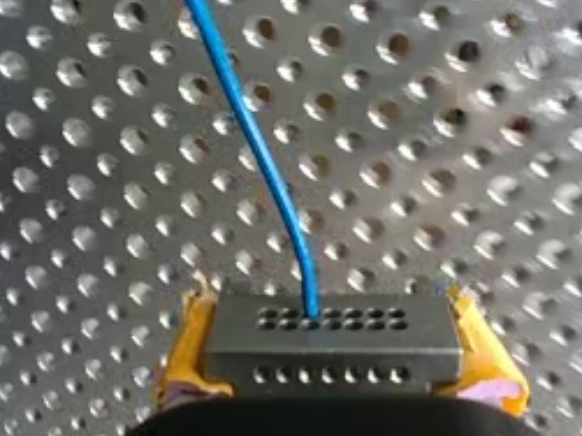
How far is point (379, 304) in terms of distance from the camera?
0.396ft

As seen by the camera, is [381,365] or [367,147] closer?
[381,365]

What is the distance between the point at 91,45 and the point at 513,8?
0.417 feet

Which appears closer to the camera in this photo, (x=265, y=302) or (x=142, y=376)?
(x=265, y=302)

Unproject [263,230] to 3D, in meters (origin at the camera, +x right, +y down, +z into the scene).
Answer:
(-0.010, 0.004, 0.239)

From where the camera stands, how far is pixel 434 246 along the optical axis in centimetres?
23.0

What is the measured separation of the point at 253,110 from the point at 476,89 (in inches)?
2.70

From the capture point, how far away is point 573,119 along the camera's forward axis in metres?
0.202

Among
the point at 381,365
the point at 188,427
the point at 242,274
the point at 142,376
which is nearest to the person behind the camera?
the point at 188,427

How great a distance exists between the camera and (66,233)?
0.838 ft

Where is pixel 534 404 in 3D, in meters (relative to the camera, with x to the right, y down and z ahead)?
(0.089, 0.068, 0.250)

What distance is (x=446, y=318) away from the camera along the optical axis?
0.115m

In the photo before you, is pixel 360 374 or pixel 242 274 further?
pixel 242 274

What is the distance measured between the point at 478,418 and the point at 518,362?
0.577ft

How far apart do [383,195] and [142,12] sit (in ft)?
0.307

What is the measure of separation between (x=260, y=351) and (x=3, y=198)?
179 mm

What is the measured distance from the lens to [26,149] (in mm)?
243

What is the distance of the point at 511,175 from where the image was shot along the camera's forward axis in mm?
213

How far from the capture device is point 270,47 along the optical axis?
210mm

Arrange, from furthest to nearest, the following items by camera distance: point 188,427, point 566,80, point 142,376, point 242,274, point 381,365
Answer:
point 142,376 > point 242,274 > point 566,80 > point 381,365 > point 188,427

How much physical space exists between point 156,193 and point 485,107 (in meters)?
0.112

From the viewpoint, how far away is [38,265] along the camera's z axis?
0.264 m

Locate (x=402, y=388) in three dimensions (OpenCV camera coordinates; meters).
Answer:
(0.018, 0.027, 0.109)
